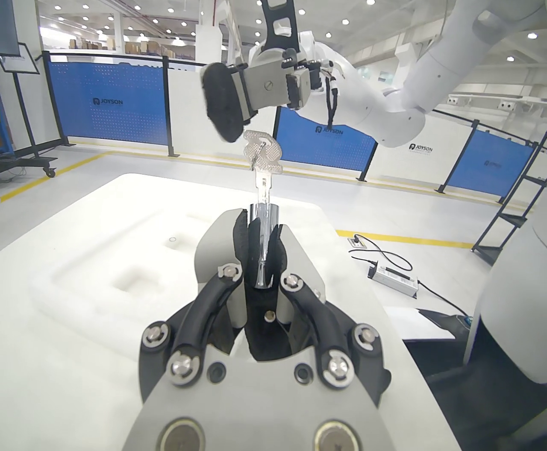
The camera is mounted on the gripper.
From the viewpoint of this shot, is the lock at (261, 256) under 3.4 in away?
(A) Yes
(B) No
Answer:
B
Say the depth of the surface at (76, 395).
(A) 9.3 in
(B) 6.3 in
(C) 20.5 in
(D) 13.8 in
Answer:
B
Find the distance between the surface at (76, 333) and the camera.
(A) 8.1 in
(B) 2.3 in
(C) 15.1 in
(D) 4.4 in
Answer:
A
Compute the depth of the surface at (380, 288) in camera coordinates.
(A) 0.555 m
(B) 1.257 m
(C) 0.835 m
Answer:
B
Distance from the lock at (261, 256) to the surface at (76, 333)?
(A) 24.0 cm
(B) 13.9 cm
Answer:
A
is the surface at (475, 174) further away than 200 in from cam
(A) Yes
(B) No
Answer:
B
